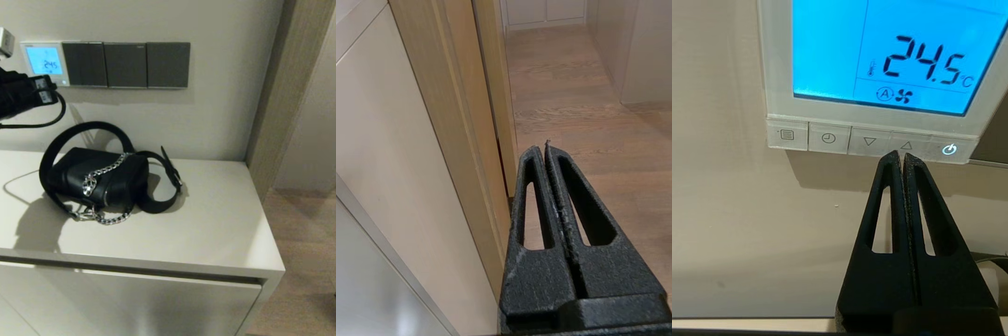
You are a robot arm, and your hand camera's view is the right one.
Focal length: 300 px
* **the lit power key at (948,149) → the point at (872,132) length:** 1.3 in
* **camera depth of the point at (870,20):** 3.5 in
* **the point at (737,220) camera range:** 7.6 in
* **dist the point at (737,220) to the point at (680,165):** 1.9 in
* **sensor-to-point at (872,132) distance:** 4.6 in
